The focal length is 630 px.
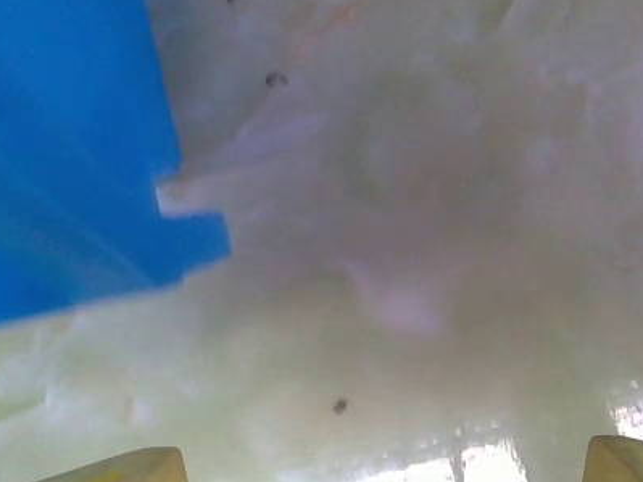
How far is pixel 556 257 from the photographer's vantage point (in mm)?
129

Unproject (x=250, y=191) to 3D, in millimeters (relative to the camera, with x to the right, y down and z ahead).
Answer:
(-15, -11, 137)

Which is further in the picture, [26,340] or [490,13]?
[26,340]

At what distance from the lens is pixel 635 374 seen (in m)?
0.130

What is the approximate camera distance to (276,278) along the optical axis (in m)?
0.138

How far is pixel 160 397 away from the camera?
5.67 inches

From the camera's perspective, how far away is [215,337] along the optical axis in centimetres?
14.1

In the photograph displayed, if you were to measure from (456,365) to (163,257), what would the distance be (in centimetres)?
7.4

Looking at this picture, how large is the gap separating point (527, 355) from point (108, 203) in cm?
9.4

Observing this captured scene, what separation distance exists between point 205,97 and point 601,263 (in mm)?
91

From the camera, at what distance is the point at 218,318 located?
0.140 metres

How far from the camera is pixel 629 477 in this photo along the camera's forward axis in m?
0.075

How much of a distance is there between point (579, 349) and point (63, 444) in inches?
4.61

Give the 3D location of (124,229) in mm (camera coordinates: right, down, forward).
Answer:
(-24, -1, 79)

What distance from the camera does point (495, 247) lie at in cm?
13.1

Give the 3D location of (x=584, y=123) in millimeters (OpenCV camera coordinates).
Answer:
(55, -24, 126)

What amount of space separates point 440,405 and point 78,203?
93 mm

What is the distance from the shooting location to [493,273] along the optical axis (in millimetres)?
131
